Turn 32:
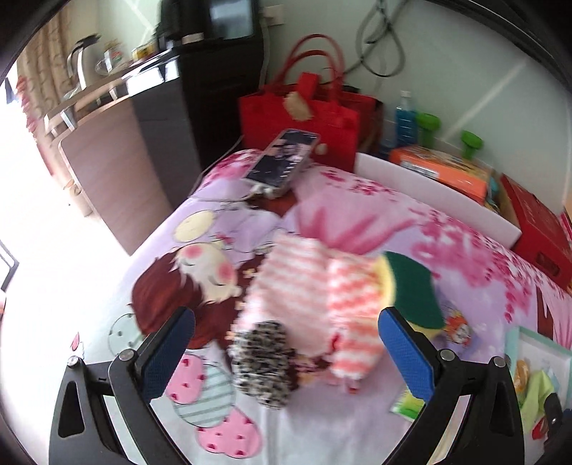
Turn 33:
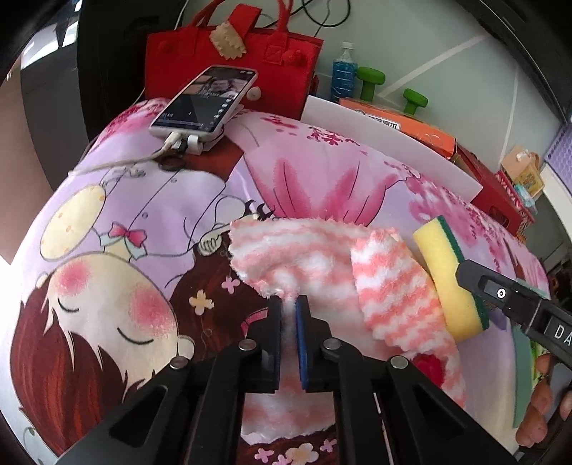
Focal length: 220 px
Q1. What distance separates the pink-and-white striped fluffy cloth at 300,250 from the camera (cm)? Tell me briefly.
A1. 13.2 cm.

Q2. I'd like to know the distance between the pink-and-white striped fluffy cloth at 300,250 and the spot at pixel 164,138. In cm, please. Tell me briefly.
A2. They're about 16.8 cm apart.

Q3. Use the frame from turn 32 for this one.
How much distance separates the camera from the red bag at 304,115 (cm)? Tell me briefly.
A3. The depth is 40.2 cm.

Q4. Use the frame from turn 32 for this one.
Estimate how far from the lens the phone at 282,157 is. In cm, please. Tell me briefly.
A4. It's about 36.7 cm away.

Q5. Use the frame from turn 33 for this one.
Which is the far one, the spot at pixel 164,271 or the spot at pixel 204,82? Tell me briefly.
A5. I'd go with the spot at pixel 204,82.

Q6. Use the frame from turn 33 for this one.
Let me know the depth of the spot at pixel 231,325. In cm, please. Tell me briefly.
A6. Roughly 10.9 cm from the viewpoint.

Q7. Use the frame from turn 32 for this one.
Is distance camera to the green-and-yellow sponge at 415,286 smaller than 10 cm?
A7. no

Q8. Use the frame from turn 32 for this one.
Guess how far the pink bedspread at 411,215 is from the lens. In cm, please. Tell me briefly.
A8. Around 32.4 cm.

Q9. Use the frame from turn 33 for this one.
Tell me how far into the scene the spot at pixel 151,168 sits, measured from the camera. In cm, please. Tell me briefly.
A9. Around 14.5 cm.

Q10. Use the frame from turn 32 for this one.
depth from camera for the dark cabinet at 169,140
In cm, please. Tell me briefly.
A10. Around 49.3 cm.

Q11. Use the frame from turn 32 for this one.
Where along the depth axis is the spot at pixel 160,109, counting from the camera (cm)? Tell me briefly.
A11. Approximately 42.2 cm.

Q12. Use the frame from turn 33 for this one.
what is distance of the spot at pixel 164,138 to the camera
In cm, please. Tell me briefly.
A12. I'd say 16.9 cm.

